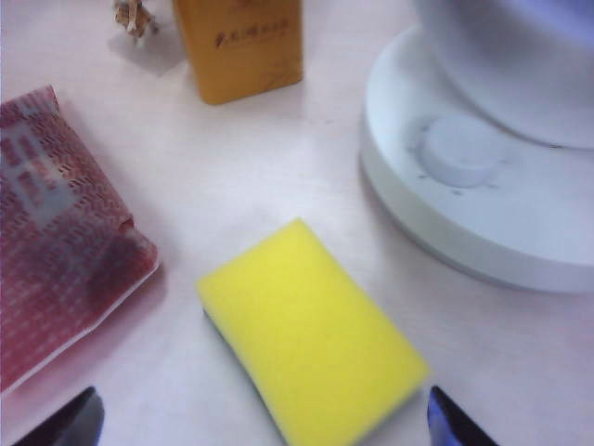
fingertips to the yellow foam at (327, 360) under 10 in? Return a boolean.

True

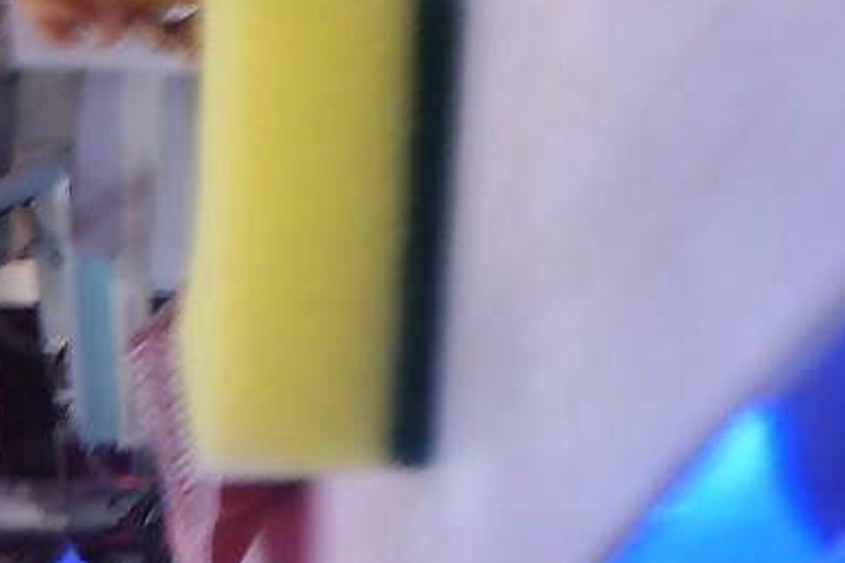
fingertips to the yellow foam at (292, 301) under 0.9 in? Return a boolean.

False

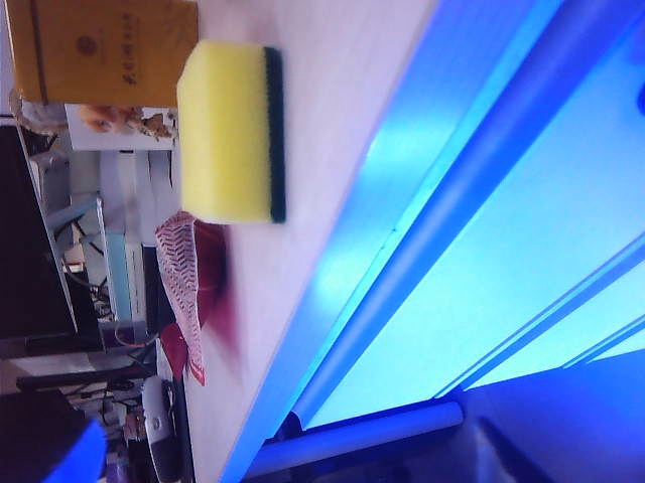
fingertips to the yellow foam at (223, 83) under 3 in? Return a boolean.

False

